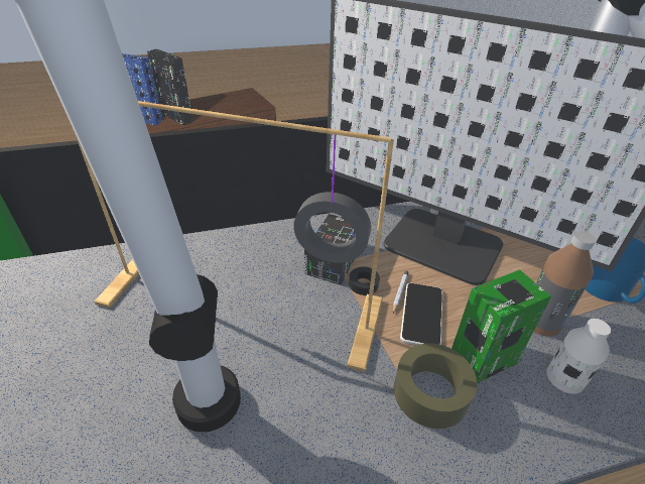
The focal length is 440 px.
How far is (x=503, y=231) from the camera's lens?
855mm

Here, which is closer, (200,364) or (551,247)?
(200,364)

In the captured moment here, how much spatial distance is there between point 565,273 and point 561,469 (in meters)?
0.278

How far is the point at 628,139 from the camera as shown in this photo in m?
0.659

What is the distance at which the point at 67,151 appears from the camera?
3.405 feet

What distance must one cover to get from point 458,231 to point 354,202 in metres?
0.376

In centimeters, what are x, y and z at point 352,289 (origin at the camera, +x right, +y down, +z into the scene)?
(5.7, 9.1, 84.6)

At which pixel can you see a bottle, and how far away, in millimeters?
(579, 356), 641 millimeters

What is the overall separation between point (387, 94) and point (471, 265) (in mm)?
374

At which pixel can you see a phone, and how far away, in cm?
(422, 315), 79.4 cm

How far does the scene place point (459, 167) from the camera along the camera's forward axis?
0.832 meters

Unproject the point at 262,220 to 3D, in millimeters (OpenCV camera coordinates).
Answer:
(-177, -64, 1312)

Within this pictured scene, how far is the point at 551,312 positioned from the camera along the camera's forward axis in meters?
0.737

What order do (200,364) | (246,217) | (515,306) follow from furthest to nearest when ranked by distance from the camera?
(246,217) → (515,306) → (200,364)

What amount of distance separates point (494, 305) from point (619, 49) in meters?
0.388

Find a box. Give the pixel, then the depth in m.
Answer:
(499, 323), 0.601 m

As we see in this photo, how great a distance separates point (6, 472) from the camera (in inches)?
23.01

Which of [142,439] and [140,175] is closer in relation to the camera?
[140,175]

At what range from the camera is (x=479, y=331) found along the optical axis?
0.645 metres

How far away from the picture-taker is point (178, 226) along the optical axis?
45.1 cm
